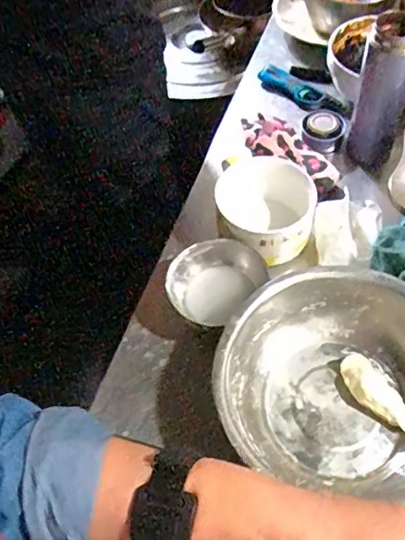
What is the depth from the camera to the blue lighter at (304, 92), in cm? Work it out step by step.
Edge pixels: (259, 71), (348, 119)
Real size across the view: about 17.4 cm
Size in pixels = sqrt((348 - 259)^2 + (119 - 71)^2) = 101 px
Focal length: about 540 px
Depth = focal length * real size / size in pixels = 540 * 17.4 / 101 = 93.0 cm
